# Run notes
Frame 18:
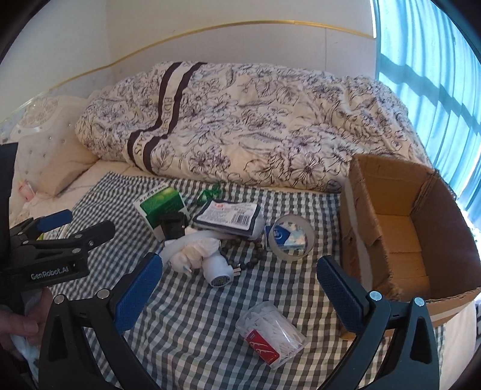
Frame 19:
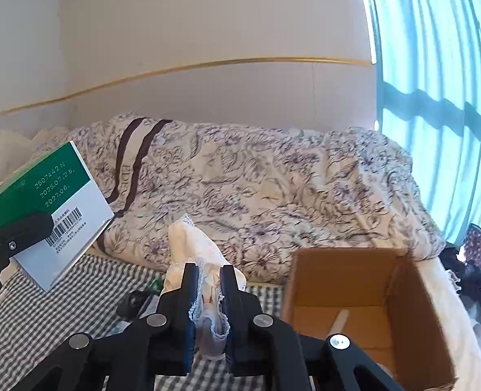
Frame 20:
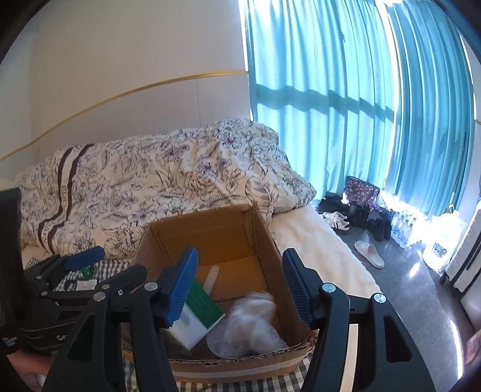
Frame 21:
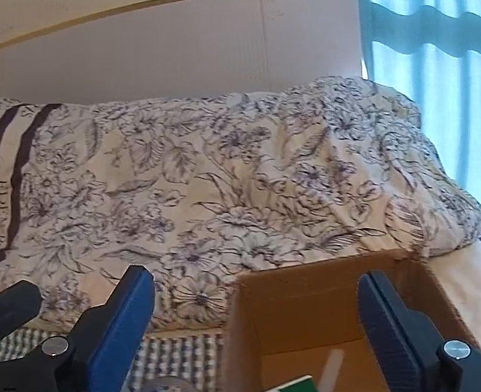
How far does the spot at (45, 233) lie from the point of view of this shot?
75.1 centimeters.
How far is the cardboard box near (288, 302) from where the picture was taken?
44.3 centimeters.
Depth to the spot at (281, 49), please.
118.4 centimeters.
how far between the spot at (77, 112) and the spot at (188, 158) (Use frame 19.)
123.7 centimeters.
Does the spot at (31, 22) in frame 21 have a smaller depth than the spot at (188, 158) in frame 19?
No.
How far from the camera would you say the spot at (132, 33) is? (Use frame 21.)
117.7 centimeters.
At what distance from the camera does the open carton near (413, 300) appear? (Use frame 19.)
32.0 centimeters.
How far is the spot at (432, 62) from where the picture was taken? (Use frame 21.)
123.3 centimeters.
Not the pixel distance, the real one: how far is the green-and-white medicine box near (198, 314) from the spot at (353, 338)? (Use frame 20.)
27.8 centimeters.
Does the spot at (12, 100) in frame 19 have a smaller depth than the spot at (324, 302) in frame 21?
No.
